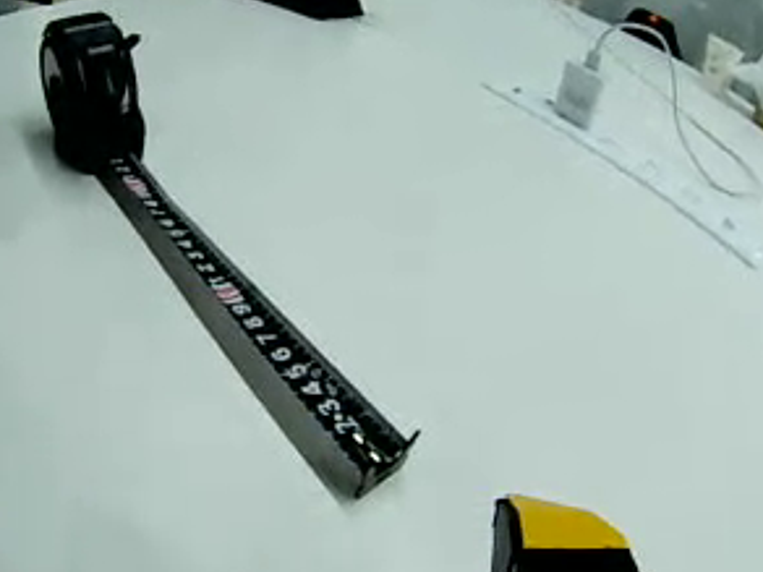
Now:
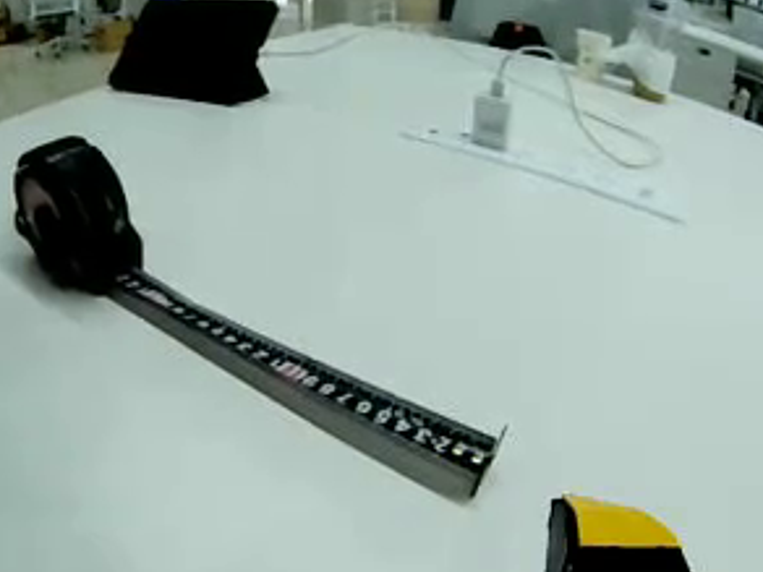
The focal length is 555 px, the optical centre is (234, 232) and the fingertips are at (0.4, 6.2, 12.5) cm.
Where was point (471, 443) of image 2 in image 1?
[377, 436]
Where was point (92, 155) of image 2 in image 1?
[110, 34]
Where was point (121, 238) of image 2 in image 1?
[124, 121]
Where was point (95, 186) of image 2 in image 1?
[100, 64]
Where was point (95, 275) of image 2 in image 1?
[88, 153]
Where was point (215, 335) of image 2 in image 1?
[174, 237]
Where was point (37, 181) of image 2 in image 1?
[53, 50]
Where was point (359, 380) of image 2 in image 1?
[290, 323]
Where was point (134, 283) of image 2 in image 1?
[125, 168]
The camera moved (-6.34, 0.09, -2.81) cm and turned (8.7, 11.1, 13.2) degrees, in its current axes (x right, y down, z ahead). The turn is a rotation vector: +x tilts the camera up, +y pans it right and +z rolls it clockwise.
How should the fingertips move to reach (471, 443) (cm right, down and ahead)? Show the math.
Same point in image 1: (377, 436)
Lens distortion: too large to triangulate
Depth by eye ≈ 19.9 cm
Right of the camera ≈ 9.6 cm
Down from the camera ≈ 8.6 cm
From the fingertips = (right, down, depth) - fingertips = (9.6, 8.6, 19.9) - (0.4, 6.2, 12.5) = (9.2, 2.4, 7.4) cm
Between the fingers? no
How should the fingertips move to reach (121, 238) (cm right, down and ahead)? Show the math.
Same point in image 1: (124, 121)
Lens distortion: small
Without the rotation = (124, 121) rotated by (-8.7, -11.1, -13.2) degrees = (-5, 244)
Disparity in x = -5 - 121 = -126 px
Pixels from centre = -5 - 234 = -239 px
Depth = (focal length × move right - pixels from centre × move ahead) / disparity = (555 × (-6.34) - (-239) × (-2.81)) / (-126) = (-3518.7 - 671.59) / (-126) = -4190.29 / (-126) = 33.3 cm
Right of the camera = (x - centre x) × depth / focal length = (121 - 234) × 33.3 / 555 = -6.8 cm
Down from the camera = (y - centre y) × depth / focal length = (238 - 232) × 33.3 / 555 = 0.4 cm
From the fingertips = (right, down, depth) - fingertips = (-6.8, 0.4, 33.3) - (0.4, 6.2, 12.5) = (-7.2, -5.8, 20.8) cm
Between the fingers? no
